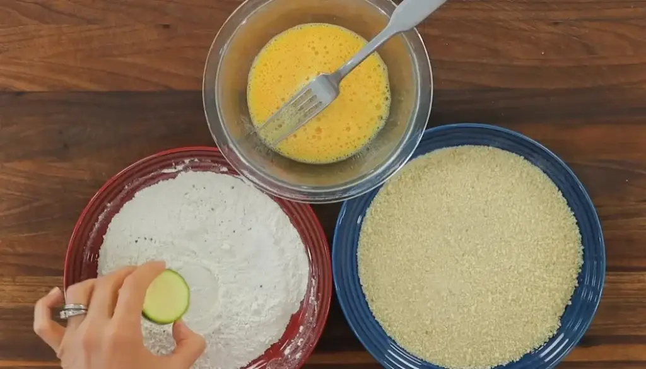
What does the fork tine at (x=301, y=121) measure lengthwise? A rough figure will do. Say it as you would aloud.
forty-seven millimetres
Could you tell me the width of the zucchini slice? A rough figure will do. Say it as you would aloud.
forty millimetres
